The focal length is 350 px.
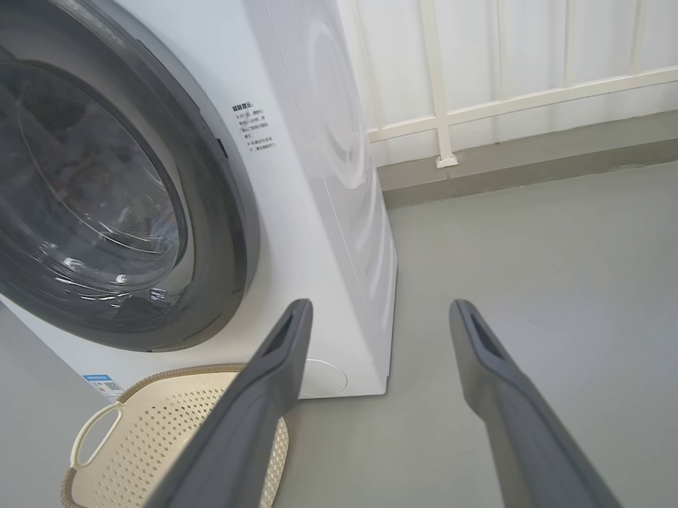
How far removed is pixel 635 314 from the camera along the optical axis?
0.543 m

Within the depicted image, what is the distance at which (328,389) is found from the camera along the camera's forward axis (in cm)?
57.2

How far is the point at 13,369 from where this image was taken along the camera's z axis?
101.6cm

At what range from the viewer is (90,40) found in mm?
297

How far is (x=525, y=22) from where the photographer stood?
92.4cm

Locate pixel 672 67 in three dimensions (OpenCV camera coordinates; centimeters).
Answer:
(98.9, -55.8, 89.8)

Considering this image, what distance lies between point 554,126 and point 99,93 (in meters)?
1.263

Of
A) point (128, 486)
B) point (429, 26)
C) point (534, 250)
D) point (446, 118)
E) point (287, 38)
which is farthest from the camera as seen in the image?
point (446, 118)

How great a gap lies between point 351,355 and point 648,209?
2.702 ft

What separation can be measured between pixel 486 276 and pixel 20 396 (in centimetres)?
118.3

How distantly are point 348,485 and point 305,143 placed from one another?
459 mm

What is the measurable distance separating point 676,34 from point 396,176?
0.916 metres

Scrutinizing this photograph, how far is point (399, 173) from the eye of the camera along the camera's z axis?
3.855 ft

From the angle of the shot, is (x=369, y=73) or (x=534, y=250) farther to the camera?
(x=369, y=73)

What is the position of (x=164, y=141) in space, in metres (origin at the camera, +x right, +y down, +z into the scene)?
(-0.163, -0.106, 0.337)

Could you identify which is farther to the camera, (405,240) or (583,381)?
(405,240)

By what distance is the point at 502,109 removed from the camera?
1019 mm

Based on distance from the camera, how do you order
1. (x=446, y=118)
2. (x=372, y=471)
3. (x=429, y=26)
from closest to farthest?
(x=372, y=471)
(x=429, y=26)
(x=446, y=118)

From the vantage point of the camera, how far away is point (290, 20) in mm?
368

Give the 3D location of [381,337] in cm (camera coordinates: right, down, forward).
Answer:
(7.2, 14.1, 57.7)

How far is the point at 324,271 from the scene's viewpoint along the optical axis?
43.4 centimetres

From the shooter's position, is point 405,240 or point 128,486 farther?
point 405,240

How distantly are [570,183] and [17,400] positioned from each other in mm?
1615
